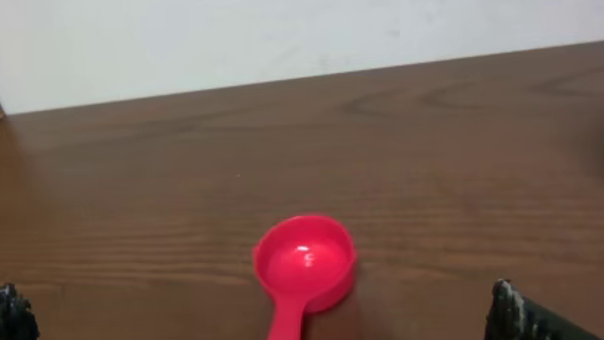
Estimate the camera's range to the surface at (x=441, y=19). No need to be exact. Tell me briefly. Estimated at 56 centimeters.
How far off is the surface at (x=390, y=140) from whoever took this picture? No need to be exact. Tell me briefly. Maybe 46 centimeters.
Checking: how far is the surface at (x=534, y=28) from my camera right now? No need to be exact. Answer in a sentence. Its depth is about 56 centimeters.
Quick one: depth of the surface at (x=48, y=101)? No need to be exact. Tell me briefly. 67 centimeters or so.
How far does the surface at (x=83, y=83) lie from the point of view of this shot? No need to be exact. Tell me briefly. About 65 centimeters.
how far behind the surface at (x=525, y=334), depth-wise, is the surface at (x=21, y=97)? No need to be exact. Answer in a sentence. It's 58 centimeters farther away.
